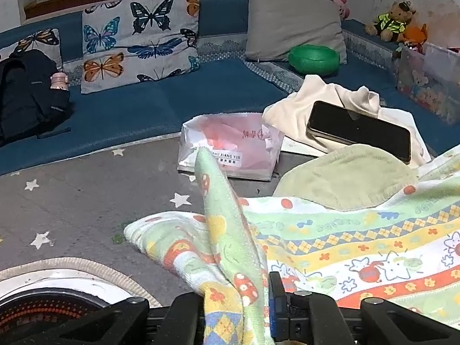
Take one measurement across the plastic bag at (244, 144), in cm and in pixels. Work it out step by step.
Real span ≈ 12.6 cm
Edge pixels: (180, 137), (280, 149)
Apparent span = √((280 - 180)² + (149 - 137)²) = 101 px
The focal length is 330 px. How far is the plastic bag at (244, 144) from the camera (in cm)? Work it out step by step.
Distance = focal length × real span / apparent span = 330 × 12.6 / 101 = 41.2 cm
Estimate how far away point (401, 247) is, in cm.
20.6
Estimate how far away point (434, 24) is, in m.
1.332
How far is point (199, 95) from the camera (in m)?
1.316
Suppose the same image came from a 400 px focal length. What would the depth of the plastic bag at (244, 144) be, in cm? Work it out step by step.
Distance = focal length × real span / apparent span = 400 × 12.6 / 101 = 49.9 cm
